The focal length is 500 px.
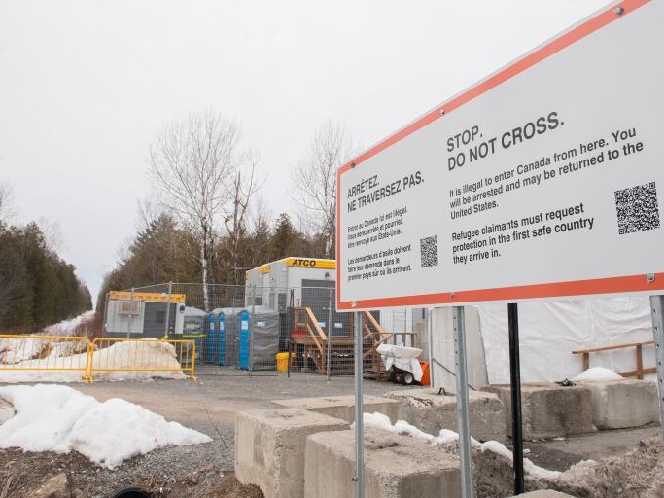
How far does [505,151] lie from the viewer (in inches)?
79.3

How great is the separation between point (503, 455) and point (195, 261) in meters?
26.7

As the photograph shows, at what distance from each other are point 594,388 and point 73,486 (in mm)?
7041

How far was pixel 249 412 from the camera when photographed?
471cm

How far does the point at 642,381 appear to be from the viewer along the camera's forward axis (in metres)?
7.97

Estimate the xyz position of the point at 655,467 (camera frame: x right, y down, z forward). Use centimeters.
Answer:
(269, 182, 421)

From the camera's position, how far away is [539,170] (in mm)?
1842

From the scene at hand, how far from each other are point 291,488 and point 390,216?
2395 millimetres

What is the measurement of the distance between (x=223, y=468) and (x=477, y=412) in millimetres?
3094

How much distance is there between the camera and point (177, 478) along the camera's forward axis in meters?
5.28

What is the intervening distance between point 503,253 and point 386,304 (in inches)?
35.8

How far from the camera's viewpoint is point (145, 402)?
9734 mm

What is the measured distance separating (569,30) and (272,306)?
17.6 metres

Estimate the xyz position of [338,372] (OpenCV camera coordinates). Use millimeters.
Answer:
(204, 3799, 15511)

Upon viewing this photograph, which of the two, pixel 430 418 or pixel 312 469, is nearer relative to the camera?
pixel 312 469

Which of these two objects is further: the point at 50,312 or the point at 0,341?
the point at 50,312

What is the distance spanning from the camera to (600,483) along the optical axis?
4279 millimetres

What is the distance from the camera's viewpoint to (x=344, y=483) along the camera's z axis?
9.92 ft

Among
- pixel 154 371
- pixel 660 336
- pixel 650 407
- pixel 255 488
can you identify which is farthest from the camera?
pixel 154 371

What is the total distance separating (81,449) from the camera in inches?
231

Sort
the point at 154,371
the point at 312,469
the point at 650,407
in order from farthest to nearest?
the point at 154,371
the point at 650,407
the point at 312,469

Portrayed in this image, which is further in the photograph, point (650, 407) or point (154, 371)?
point (154, 371)

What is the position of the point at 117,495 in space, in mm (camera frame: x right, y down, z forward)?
(-1986, 2276, 4615)
